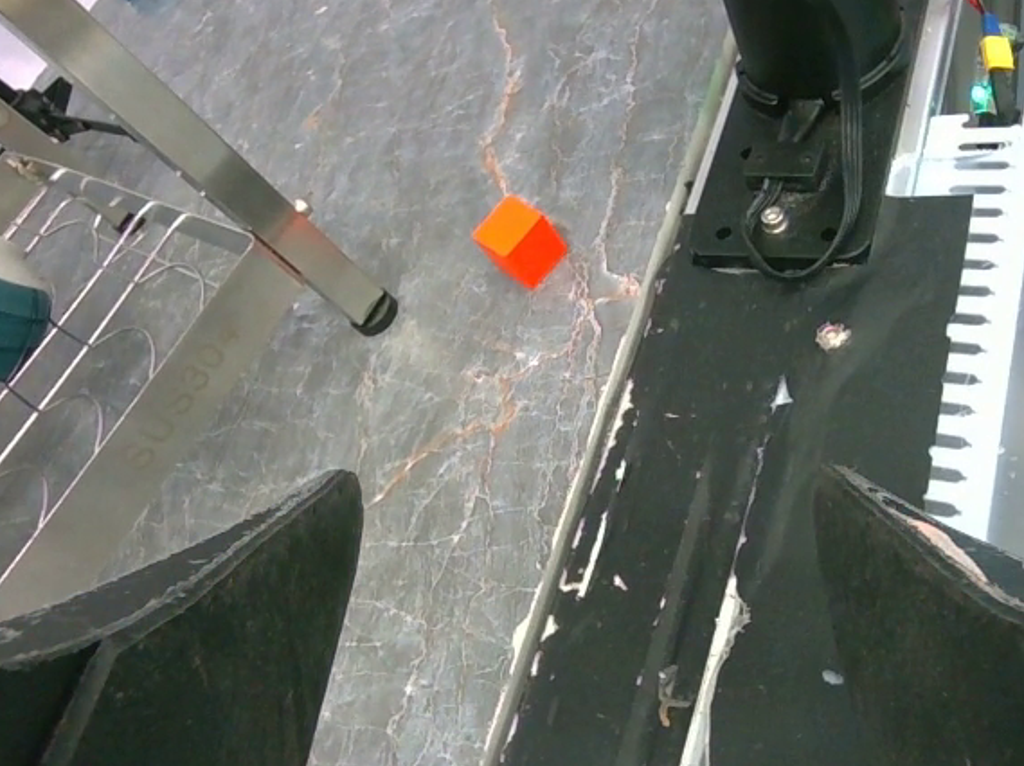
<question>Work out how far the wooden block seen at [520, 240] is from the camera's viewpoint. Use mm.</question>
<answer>321</answer>
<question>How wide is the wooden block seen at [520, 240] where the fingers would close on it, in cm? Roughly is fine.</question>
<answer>3</answer>
